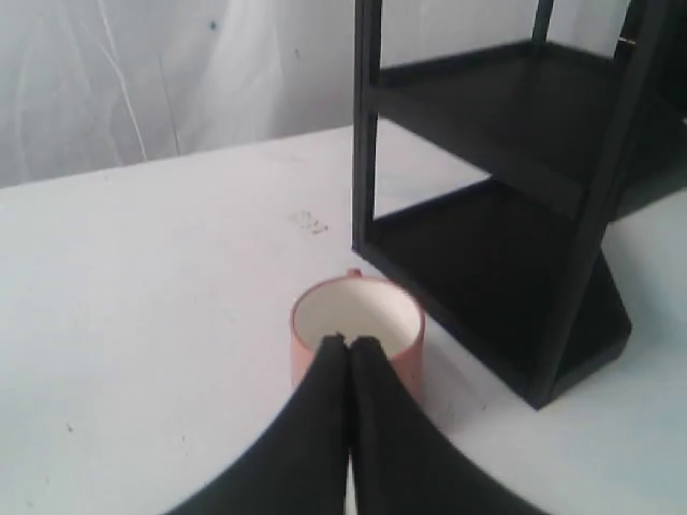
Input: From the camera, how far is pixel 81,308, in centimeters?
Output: 45.7 cm or so.
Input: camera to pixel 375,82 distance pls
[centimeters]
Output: 40.5 cm.
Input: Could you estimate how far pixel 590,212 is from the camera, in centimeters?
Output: 28.3 cm or so.
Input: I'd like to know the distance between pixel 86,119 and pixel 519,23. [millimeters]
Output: Estimated: 682 mm.
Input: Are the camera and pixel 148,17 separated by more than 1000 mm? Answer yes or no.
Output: no
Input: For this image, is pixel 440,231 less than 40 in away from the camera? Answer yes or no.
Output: yes
